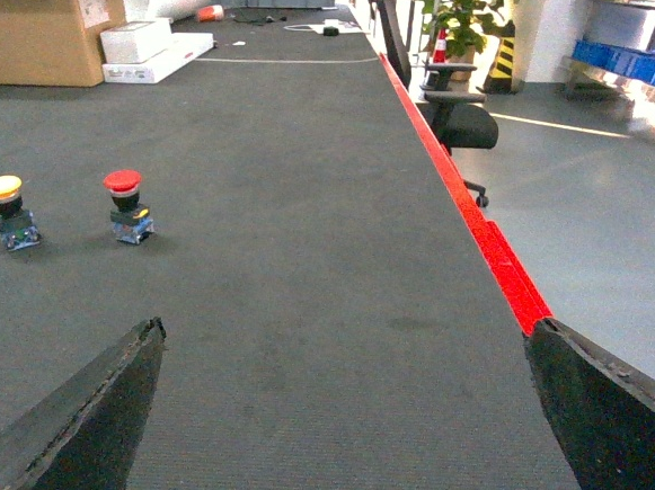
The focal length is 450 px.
[request] Robot self-check: advance 0.2 meters in gripper direction; still short of the red strip at x=528, y=304?
[A] No [B] Yes
[reply] B
[request] Is the tool tip left of the red strip at x=528, y=304?
[A] Yes [B] No
[reply] A
